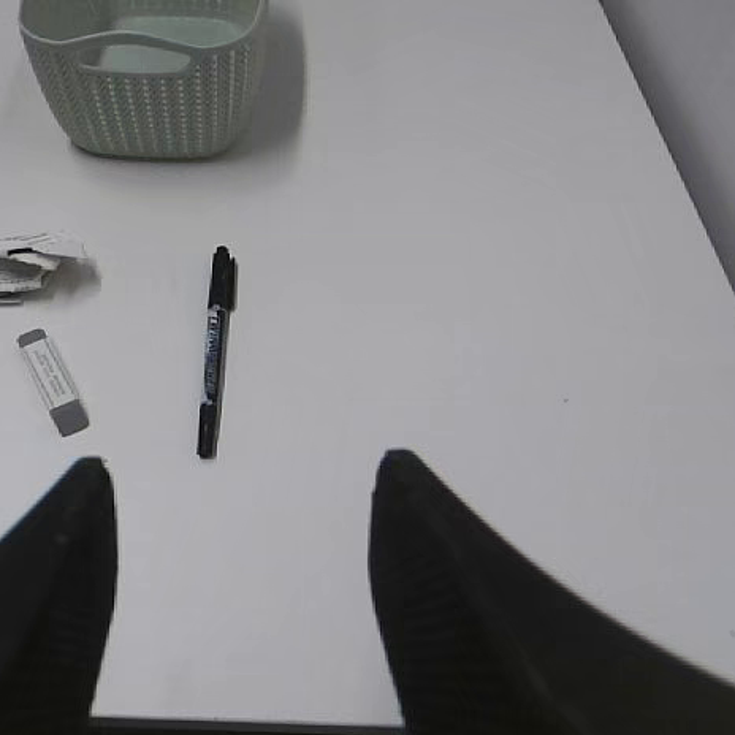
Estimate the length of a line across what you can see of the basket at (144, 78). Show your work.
True size ≈ 13.5 cm
Edges: (38, 79), (260, 79)
Size in pixels = 260 - 38 = 222 px
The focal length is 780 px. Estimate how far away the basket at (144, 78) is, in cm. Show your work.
Distance from the camera = focal length · true size / size in pixels = 780 · 13.5 / 222 = 47.4 cm
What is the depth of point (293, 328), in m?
0.429
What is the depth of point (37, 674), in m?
0.080
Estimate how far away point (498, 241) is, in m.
0.470
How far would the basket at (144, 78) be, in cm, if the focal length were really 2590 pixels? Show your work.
Distance from the camera = focal length · true size / size in pixels = 2590 · 13.5 / 222 = 157.5 cm
